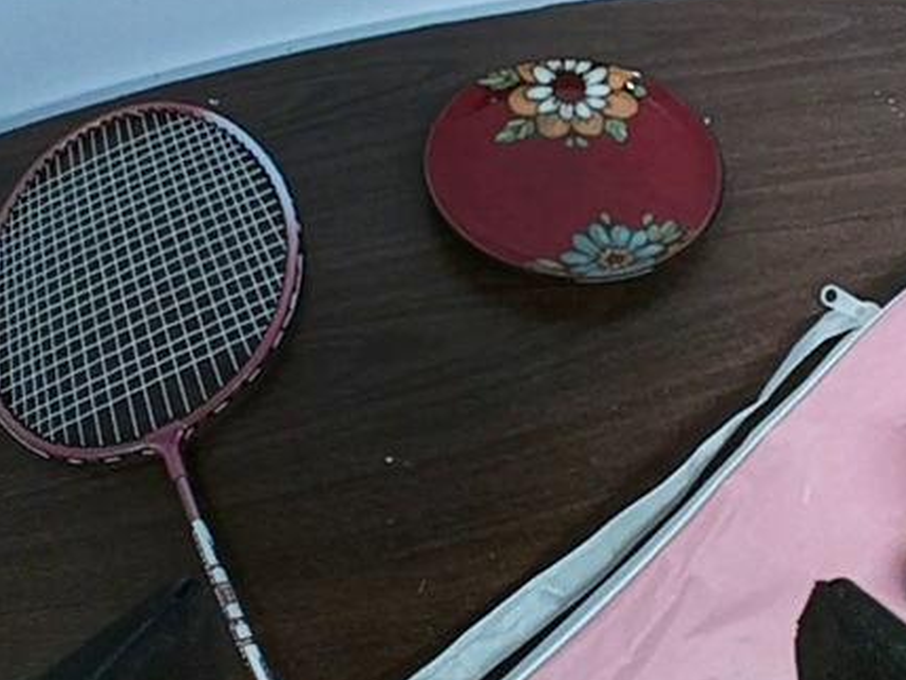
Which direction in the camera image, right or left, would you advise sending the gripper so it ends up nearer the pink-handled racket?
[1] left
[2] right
[1] left
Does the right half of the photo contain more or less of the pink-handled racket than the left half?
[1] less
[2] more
[1] less
